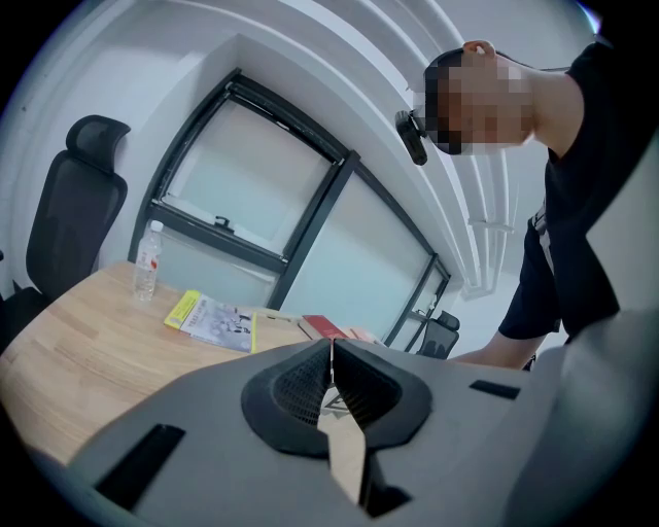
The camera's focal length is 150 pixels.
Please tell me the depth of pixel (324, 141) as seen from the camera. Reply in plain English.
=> The camera is 825 millimetres from pixel (324, 141).
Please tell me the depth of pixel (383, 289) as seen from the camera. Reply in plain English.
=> The camera is 1627 millimetres from pixel (383, 289).
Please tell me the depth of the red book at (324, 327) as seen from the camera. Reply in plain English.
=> The camera is 687 millimetres from the red book at (324, 327).
